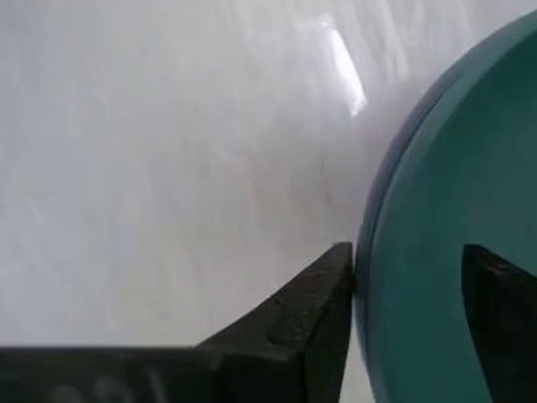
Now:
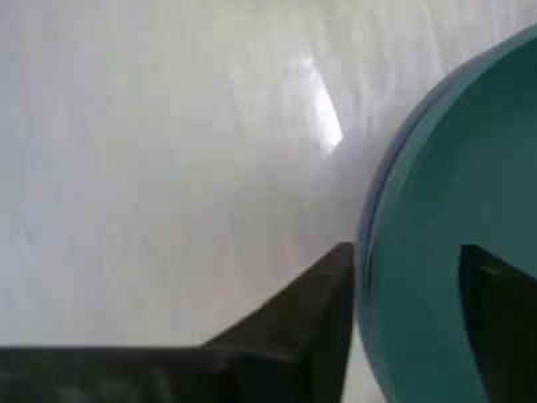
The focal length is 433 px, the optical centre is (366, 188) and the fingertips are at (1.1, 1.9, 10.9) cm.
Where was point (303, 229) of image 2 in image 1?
[324, 200]
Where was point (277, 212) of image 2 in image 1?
[296, 182]
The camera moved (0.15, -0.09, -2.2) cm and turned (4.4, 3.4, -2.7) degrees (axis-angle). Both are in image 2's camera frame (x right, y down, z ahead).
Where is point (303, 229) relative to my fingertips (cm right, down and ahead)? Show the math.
Match in image 1: (324, 200)
Lens distortion: small
Without the rotation = (324, 200) rotated by (-4.4, -3.4, 2.7) degrees = (296, 231)
Shift in x = 296 - 303 = -7 px, too small to triangulate
Depth by eye ≈ 20.4 cm
Right of the camera = (x - centre x) * depth / focal length = (303 - 366) * 20.4 / 433 = -3.0 cm
Down from the camera = (y - centre y) * depth / focal length = (229 - 188) * 20.4 / 433 = 1.9 cm
From the fingertips = (right, down, depth) - fingertips = (-3.0, 1.9, 20.4) - (1.1, 1.9, 10.9) = (-4.1, 0.0, 9.5) cm
Would the fingertips close on that exact spot? no
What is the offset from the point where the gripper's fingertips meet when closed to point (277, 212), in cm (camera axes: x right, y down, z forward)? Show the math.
Match in image 1: (296, 182)
Lens distortion: small
Without the rotation = (296, 182) rotated by (-4.4, -3.4, 2.7) degrees = (269, 211)
Shift in x = 269 - 277 = -8 px, too small to triangulate
Depth by eye ≈ 20.1 cm
Right of the camera = (x - centre x) * depth / focal length = (277 - 366) * 20.1 / 433 = -4.1 cm
Down from the camera = (y - centre y) * depth / focal length = (212 - 188) * 20.1 / 433 = 1.1 cm
From the fingertips = (right, down, depth) - fingertips = (-4.1, 1.1, 20.1) - (1.1, 1.9, 10.9) = (-5.2, -0.8, 9.2) cm
Would the fingertips close on that exact spot? no
